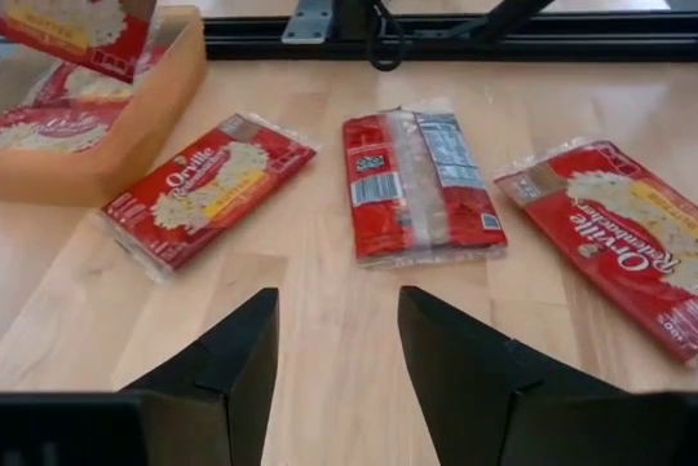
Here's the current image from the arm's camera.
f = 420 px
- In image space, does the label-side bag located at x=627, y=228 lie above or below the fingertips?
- Above.
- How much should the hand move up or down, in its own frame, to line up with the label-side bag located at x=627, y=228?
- Down 1.4 in.
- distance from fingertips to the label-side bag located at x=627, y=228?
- 10.7 in.
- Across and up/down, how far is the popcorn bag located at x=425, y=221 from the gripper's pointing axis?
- Right 3.1 in; down 1.5 in.
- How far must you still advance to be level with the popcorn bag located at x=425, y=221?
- 7.5 in.
